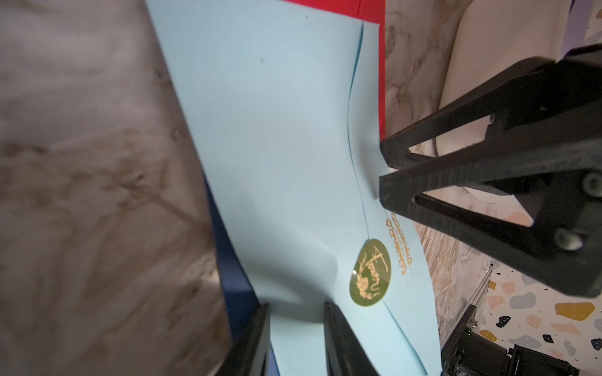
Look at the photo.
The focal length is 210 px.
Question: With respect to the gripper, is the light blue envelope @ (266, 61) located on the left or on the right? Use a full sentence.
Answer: From the hand's current position, the light blue envelope @ (266, 61) is to the left.

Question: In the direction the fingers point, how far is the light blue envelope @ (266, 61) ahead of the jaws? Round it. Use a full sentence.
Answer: The approach-axis offset between the TCP and the light blue envelope @ (266, 61) is 2 cm.

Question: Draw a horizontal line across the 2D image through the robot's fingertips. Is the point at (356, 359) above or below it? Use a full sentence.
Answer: The point at (356, 359) appears below the robot's fingertips in the 2D image.

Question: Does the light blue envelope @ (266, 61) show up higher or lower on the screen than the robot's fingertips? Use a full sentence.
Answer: The light blue envelope @ (266, 61) is higher in the camera image.

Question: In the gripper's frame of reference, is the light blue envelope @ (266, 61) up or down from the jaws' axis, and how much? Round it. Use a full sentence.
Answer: According to the wrist camera, the light blue envelope @ (266, 61) sits relative to the claw's center line at 9 cm up.

